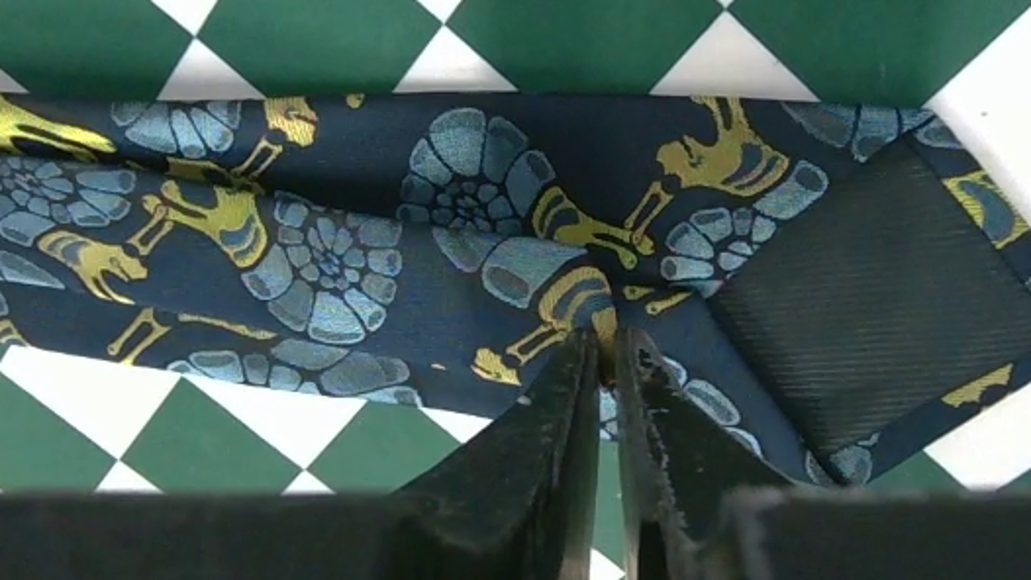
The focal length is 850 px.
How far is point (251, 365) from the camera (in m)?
0.18
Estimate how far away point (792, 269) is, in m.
0.16
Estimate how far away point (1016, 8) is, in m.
0.14
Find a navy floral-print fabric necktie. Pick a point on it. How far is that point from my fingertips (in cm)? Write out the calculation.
Where the fingertips would meet: pixel (607, 349), depth ≈ 14.9 cm
Navy floral-print fabric necktie: pixel (363, 245), depth ≈ 15.9 cm
Forward = object depth - fingertip depth = 15.9 - 14.9 = 1.0 cm
Right of the fingertips ≈ -4.6 cm
Down from the fingertips ≈ -1.8 cm
Total distance = sqrt(forward^2 + right^2 + down^2) = sqrt(1.0^2 + (-4.6)^2 + (-1.8)^2) = 5.0 cm
